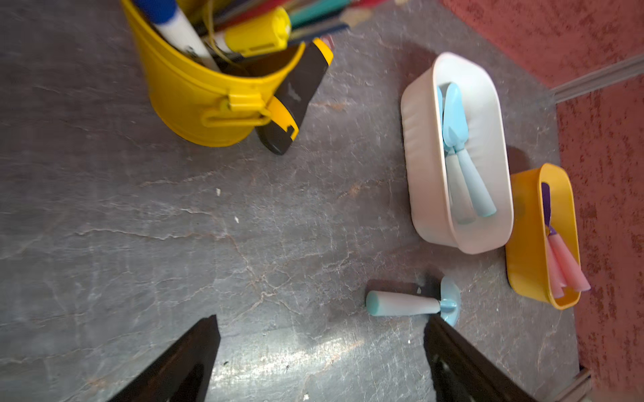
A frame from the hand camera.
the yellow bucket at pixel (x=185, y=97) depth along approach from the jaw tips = 81 millimetres
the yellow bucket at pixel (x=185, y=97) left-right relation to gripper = left
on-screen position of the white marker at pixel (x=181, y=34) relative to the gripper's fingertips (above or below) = above
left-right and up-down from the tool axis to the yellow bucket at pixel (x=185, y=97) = 79 millimetres left / 78 millimetres up
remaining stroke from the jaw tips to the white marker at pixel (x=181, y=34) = 71 millimetres
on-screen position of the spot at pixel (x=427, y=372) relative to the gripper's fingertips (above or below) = below
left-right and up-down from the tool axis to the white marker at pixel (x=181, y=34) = 67 millimetres left / 106 millimetres up
